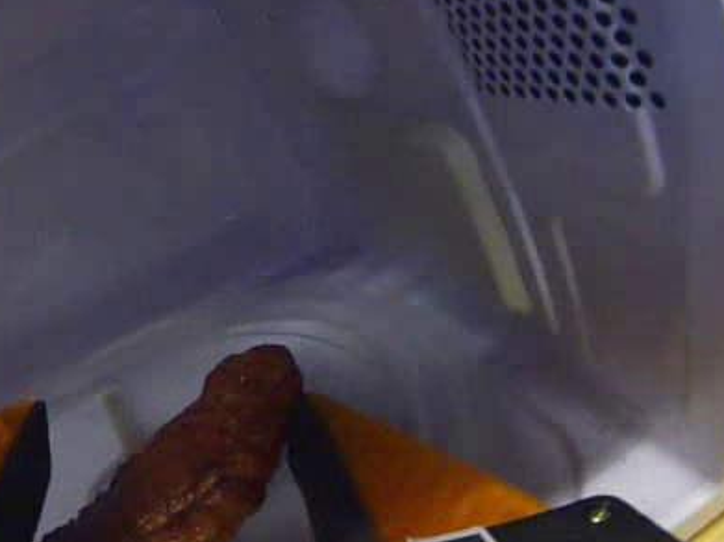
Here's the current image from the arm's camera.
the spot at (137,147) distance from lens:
24.3 cm
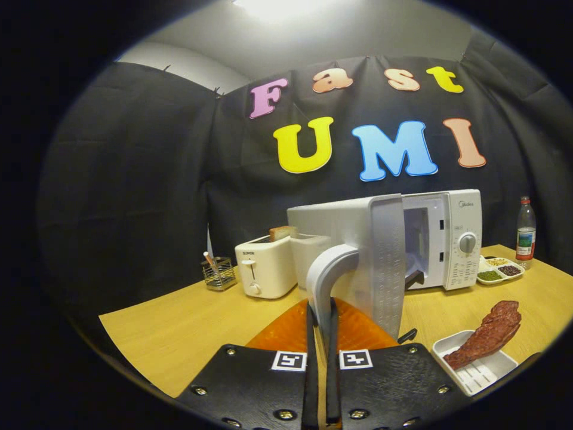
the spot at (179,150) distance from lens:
93.7 cm
